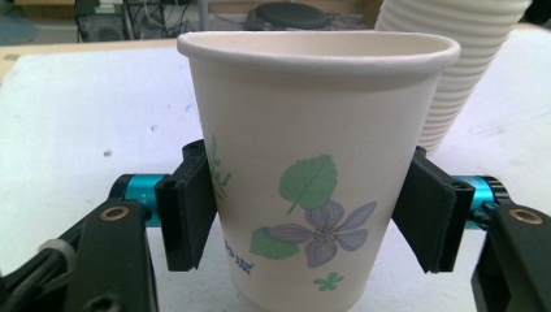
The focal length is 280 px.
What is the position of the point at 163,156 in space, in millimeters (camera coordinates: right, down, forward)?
(-69, 0, 173)

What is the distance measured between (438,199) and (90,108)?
221mm

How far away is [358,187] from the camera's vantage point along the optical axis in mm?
68

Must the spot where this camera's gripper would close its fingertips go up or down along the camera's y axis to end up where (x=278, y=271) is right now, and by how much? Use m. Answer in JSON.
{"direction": "down", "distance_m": 0.026}

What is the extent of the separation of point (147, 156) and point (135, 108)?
0.181 ft

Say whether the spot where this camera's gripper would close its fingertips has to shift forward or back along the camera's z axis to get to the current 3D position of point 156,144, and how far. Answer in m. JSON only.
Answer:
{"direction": "forward", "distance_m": 0.067}

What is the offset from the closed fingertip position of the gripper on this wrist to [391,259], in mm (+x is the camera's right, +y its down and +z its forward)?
(48, 44, 26)

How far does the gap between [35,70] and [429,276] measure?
1.026ft

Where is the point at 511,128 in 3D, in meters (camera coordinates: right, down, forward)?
(0.208, -0.025, 0.247)

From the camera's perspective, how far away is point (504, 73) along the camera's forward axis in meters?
0.34

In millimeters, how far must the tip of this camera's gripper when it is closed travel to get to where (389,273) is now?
69

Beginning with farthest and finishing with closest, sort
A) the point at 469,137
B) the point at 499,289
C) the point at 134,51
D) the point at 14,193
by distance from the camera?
1. the point at 134,51
2. the point at 469,137
3. the point at 14,193
4. the point at 499,289

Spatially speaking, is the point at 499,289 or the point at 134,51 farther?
the point at 134,51

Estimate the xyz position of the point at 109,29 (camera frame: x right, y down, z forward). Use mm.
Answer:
(-680, -519, 1146)

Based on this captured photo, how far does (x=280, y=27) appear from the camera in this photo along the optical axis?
1051mm

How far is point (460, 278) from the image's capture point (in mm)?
136

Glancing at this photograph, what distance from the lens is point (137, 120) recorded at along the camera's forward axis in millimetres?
197

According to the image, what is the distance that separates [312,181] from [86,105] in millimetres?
205

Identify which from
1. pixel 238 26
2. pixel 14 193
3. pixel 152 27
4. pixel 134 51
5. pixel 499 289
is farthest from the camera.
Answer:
pixel 238 26

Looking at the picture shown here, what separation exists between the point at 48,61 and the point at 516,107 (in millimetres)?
438

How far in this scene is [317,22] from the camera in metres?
1.08

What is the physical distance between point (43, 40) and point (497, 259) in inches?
82.06

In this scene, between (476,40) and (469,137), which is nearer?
(476,40)

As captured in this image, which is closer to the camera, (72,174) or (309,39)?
(309,39)

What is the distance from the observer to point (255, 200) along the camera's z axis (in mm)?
72

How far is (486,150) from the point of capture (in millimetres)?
218

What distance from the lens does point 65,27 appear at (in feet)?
5.48
